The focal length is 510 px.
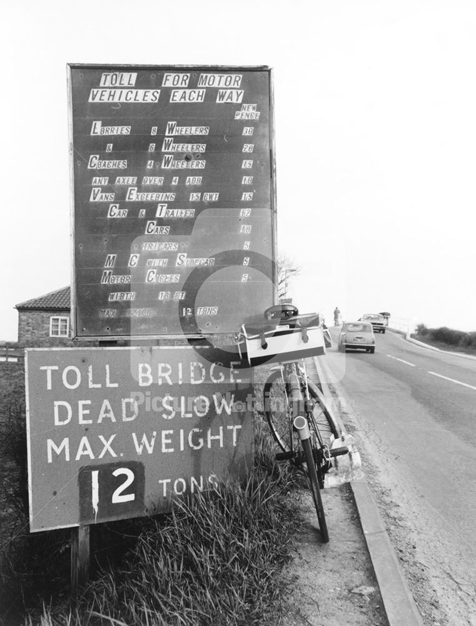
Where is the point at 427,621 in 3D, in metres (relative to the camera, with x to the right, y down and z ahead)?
(0.97, 1.57, 2.61)

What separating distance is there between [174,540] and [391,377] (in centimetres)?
1102

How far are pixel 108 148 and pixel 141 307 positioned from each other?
1267 millimetres

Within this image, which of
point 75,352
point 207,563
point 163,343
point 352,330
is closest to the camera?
point 207,563

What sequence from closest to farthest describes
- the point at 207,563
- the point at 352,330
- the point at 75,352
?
the point at 207,563 → the point at 75,352 → the point at 352,330

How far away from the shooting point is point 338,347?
78.6 feet

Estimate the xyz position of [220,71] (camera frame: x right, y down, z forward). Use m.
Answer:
(-0.14, -1.94, 4.11)

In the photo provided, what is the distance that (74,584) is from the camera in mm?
3062

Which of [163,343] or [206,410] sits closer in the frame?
[206,410]

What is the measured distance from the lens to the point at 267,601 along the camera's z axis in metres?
2.54

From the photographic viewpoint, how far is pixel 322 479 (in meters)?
3.58

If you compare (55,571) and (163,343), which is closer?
(55,571)

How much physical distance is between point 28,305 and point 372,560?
41797mm

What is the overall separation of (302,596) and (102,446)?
4.75ft

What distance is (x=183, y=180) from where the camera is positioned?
404cm

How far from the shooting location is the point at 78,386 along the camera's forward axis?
3172 mm

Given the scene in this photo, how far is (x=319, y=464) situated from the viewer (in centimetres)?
360

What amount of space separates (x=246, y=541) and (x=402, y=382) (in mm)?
9884

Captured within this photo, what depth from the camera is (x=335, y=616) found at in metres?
2.55

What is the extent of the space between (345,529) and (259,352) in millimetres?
1411

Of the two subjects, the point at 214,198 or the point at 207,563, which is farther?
the point at 214,198

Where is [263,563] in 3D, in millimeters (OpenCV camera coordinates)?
(139, 1360, 2773)

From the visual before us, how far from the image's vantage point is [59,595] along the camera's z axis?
11.2ft
